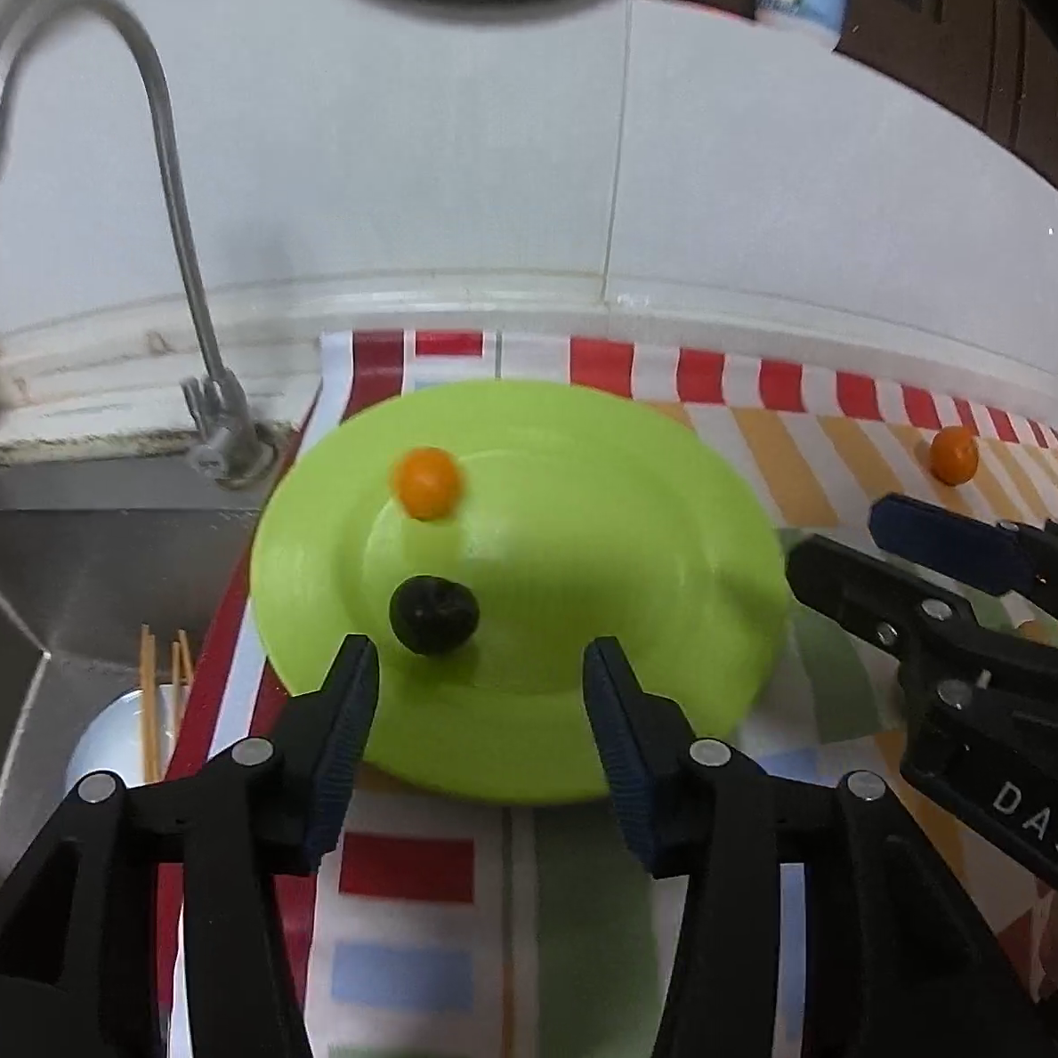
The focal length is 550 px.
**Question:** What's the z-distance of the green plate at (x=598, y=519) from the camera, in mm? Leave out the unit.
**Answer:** 242

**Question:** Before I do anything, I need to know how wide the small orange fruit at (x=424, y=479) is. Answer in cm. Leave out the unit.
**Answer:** 3.0

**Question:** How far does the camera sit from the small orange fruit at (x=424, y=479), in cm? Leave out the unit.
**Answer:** 22.6

